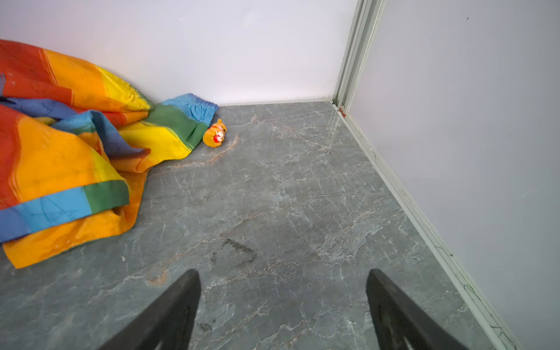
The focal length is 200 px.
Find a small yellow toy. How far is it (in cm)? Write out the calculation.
Location: (214, 135)
Edges: (206, 144), (225, 126)
Apparent size = √((225 − 206)² + (144 − 126)²) = 26 px
Physical size ≈ 4.3 cm
Depth = focal length × physical size ÷ apparent size = 200 × 4.3 ÷ 26 = 33.1 cm
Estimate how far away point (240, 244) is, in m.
0.226
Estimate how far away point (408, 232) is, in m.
0.251
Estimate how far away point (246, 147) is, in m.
0.334
